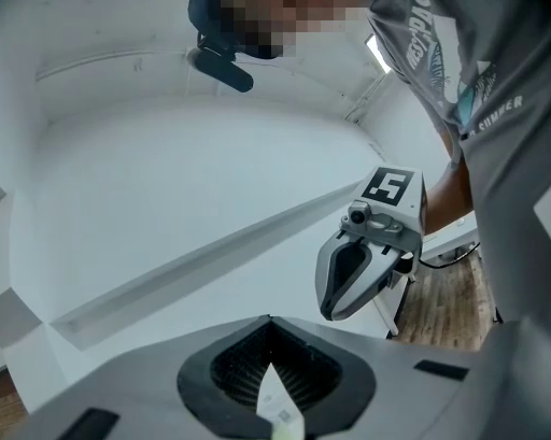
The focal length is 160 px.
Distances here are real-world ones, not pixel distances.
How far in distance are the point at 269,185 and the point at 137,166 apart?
0.81 meters

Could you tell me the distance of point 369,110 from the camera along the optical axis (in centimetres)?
301.9

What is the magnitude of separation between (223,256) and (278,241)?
13.71 inches

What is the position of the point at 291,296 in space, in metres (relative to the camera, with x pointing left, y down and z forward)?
(-0.091, 0.437, 0.866)

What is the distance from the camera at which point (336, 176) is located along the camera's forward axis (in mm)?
1508

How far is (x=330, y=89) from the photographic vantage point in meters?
2.23

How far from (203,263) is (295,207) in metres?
0.66

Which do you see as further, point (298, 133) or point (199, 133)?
point (298, 133)

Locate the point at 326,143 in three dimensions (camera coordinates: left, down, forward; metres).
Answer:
(-0.614, -0.927, 1.842)

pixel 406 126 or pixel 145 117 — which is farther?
pixel 406 126

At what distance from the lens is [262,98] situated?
179.4cm

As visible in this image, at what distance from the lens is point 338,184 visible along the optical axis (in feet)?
4.77

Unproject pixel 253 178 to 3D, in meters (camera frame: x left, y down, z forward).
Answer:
(0.141, -0.273, 1.034)

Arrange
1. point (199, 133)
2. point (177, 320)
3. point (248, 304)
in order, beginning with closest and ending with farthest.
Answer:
1. point (177, 320)
2. point (248, 304)
3. point (199, 133)

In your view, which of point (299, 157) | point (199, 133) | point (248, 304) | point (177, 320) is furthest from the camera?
point (299, 157)

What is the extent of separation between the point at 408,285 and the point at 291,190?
1659 mm

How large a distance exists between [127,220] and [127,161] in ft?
1.41

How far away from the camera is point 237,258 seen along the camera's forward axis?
2.779 feet

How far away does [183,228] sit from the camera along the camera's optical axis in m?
0.67

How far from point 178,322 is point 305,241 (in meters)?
0.88

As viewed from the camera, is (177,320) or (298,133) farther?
(298,133)

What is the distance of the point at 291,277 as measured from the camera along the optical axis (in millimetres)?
923

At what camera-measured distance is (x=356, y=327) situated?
0.97m
